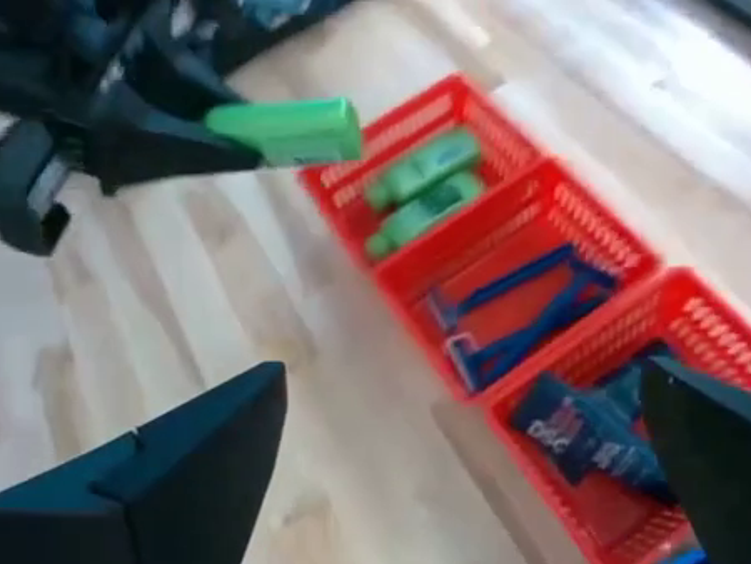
Prompt: In this gripper camera view, is the bright green mini bottle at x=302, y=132 narrow enough to fit between fingers that open to 2 cm?
Response: Nope.

Prompt: In image coordinates, must the red basket at x=624, y=528 move up or down to reach the bright green mini bottle?
Response: Up.

Prompt: In the photo, is the bright green mini bottle further right or further left than the red basket at x=624, y=528?
Response: Left.

